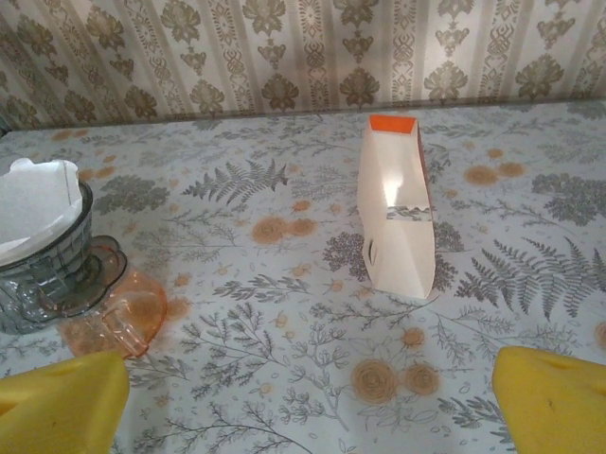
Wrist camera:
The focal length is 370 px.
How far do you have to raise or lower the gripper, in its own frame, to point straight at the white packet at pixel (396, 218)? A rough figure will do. Down: 6 cm.
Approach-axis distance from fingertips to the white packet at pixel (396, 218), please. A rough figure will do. Around 22 cm.
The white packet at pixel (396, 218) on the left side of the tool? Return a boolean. False
